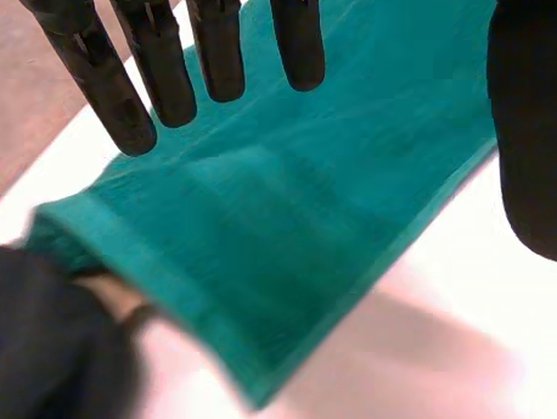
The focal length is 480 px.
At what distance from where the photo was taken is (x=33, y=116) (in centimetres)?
62.2

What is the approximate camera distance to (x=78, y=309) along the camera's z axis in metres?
0.241

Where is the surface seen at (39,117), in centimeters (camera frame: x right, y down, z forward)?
(-30.7, -11.8, 62.6)

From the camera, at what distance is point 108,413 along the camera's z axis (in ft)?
0.774

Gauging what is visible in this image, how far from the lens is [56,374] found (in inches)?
8.51

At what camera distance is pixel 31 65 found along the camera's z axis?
1.989 ft

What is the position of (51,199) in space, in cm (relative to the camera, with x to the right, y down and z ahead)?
(-24.4, -1.1, 52.3)

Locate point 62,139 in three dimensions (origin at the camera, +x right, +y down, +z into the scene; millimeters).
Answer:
(-277, -90, 625)

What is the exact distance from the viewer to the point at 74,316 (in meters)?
0.237

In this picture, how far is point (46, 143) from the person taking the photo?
0.639m

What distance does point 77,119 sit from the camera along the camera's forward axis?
638 millimetres

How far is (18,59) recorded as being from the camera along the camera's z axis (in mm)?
596
